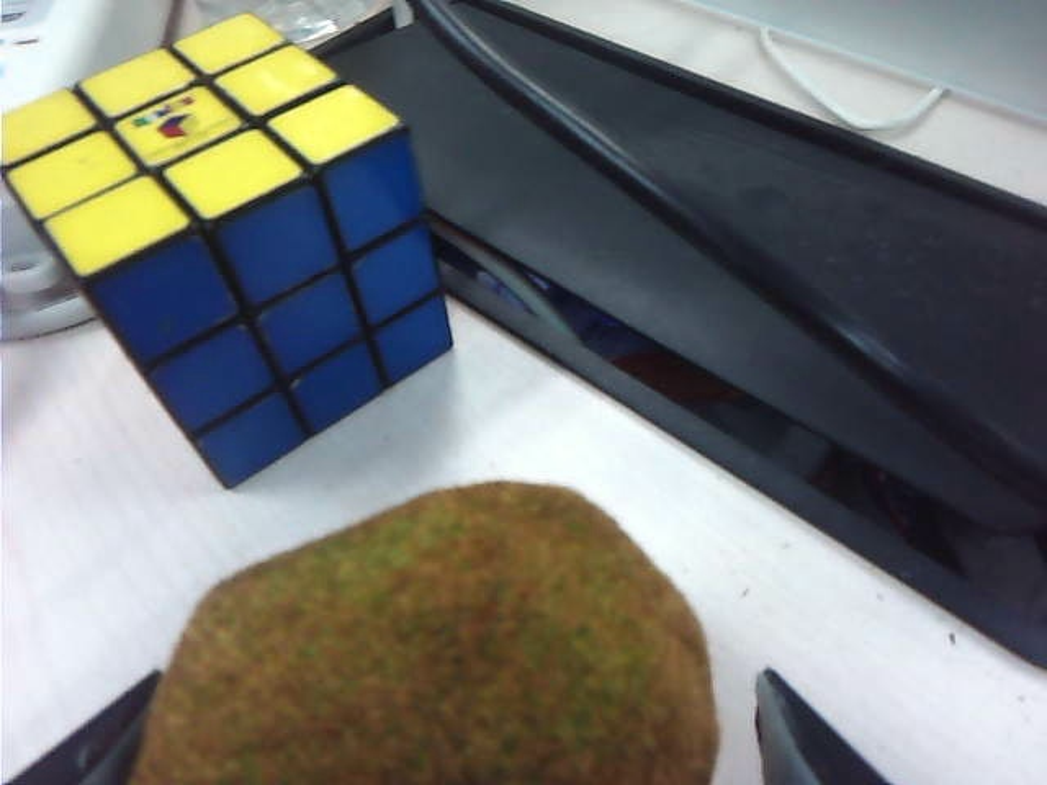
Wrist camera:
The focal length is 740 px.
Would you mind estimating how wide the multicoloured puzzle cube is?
About 5.5 cm.
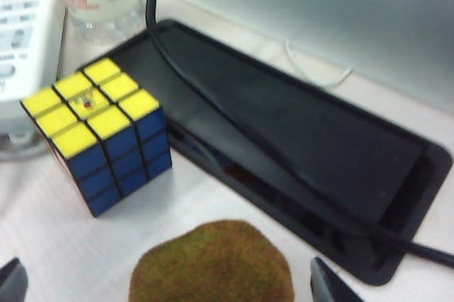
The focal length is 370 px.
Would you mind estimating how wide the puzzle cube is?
About 5.7 cm.
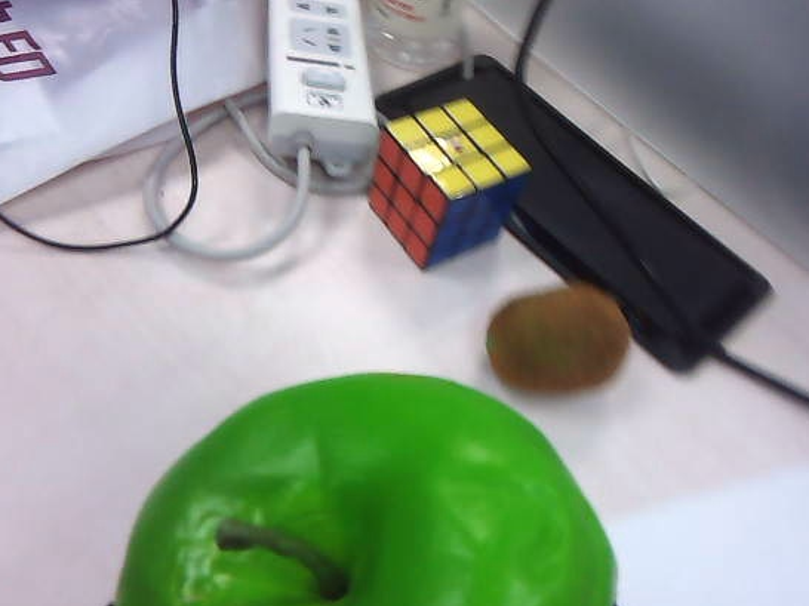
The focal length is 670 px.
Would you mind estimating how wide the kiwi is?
About 6.7 cm.
